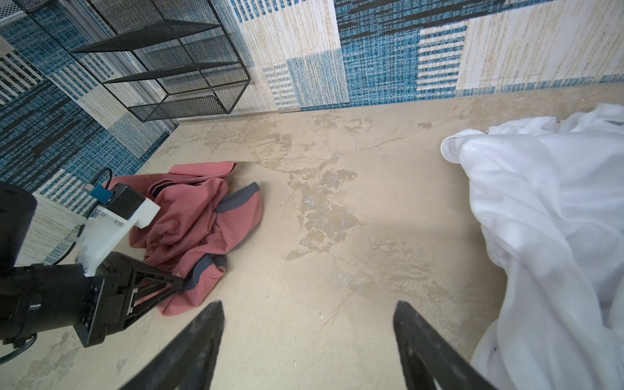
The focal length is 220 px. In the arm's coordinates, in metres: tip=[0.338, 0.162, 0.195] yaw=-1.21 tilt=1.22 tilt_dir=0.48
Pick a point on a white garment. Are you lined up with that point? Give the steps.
White garment: at (544, 169)
Going straight down, the gripper lands at: (361, 366)
Offset right in the picture ≈ 0.204 m
Offset up in the picture ≈ 0.125 m
Picture right, in the arm's axes = (cos(yaw), sin(yaw)) = (cos(-1.21), sin(-1.21)) = (0.353, -0.936)
Picture up, in the arm's axes = (-sin(yaw), cos(yaw)) = (0.936, 0.353)
Move = offset right × picture right + offset up × picture up = 0.204 × (0.353, -0.936) + 0.125 × (0.936, 0.353) = (0.189, -0.147) m
New position = tip + move = (0.338, 0.162) + (0.189, -0.147) = (0.527, 0.015) m
Distance to move = √(0.189² + (-0.147)²) = 0.239 m
Lined up (within 0.02 m)? 0.239 ≥ 0.02, so no
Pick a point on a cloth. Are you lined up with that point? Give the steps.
Cloth: at (202, 222)
Going straight down, the gripper lands at: (361, 366)
Offset right in the picture ≈ -0.227 m
Offset up in the picture ≈ 0.187 m
Picture right, in the arm's axes = (cos(yaw), sin(yaw)) = (cos(-1.21), sin(-1.21)) = (0.353, -0.936)
Picture up, in the arm's axes = (-sin(yaw), cos(yaw)) = (0.936, 0.353)
Move = offset right × picture right + offset up × picture up = -0.227 × (0.353, -0.936) + 0.187 × (0.936, 0.353) = (0.095, 0.278) m
New position = tip + move = (0.338, 0.162) + (0.095, 0.278) = (0.433, 0.440) m
Distance to move = √(0.095² + 0.278²) = 0.294 m
Lined up (within 0.02 m)? 0.294 ≥ 0.02, so no
